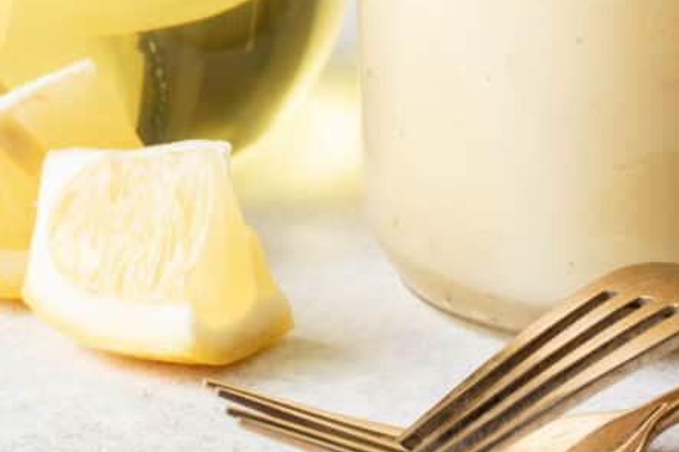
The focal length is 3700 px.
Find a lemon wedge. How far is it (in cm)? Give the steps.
Pixel: (152, 255)
Opposite edges: (39, 193), (284, 331)
Span in the image = √((284 - 39)² + (331 - 193)²) = 281 px
Real span ≈ 3.6 cm
Depth = focal length × real span / span in the image = 3700 × 3.6 / 281 = 47.4 cm
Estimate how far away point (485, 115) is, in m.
0.48
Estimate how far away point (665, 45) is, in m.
0.46
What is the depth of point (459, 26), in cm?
47.6
